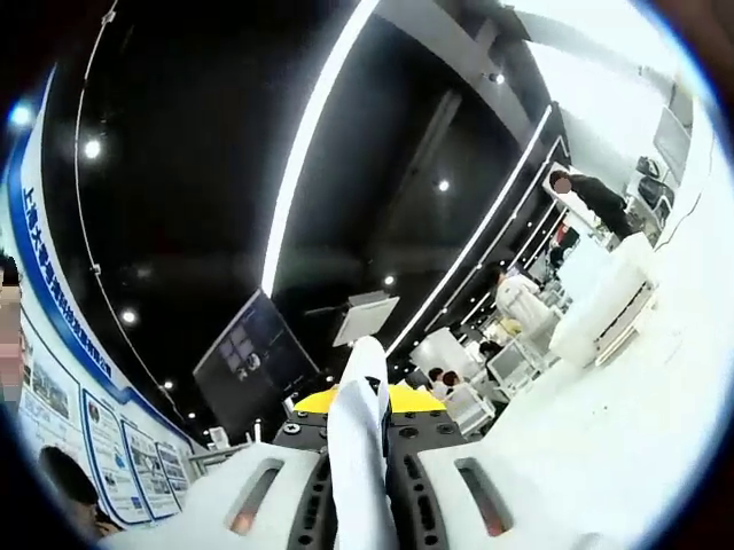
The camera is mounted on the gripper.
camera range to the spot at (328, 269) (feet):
9.8
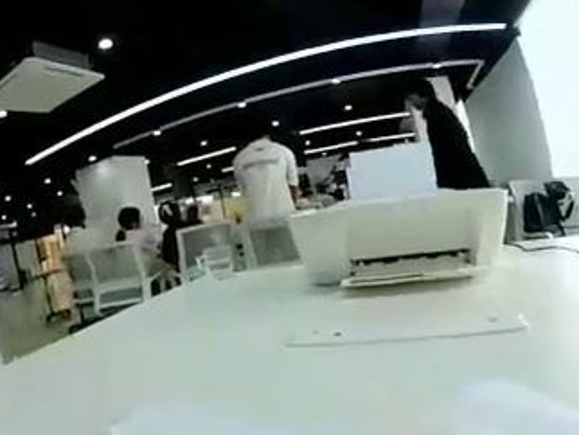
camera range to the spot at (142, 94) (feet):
14.2
